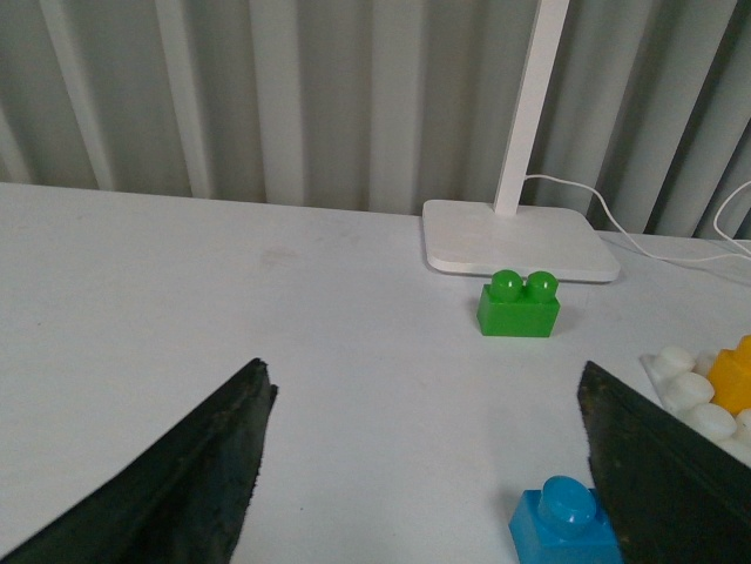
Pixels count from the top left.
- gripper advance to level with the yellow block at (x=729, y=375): 19.0cm
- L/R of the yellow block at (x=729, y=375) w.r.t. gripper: right
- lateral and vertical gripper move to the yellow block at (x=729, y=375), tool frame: 25.6cm right, then 16.3cm down
